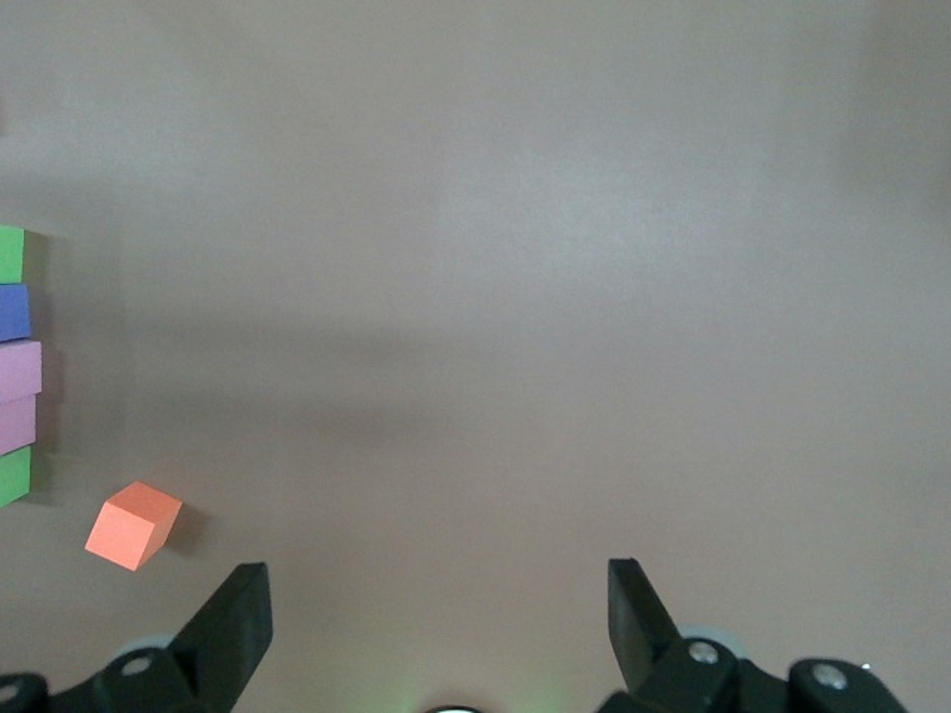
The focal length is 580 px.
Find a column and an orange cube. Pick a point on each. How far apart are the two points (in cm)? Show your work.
Column: at (18, 395), depth ≈ 63.3 cm
Orange cube: at (135, 526), depth ≈ 62.9 cm
Difference in the image plane ≈ 19.6 cm
Depth difference = 63.3 − 62.9 = 0.4 cm
Distance = √(difference in the image plane² + depth difference²) = √(19.6² + 0.4²) = 19.6 cm
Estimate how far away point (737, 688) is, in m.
0.10
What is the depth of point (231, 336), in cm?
64.8
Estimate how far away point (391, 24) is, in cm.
58.7
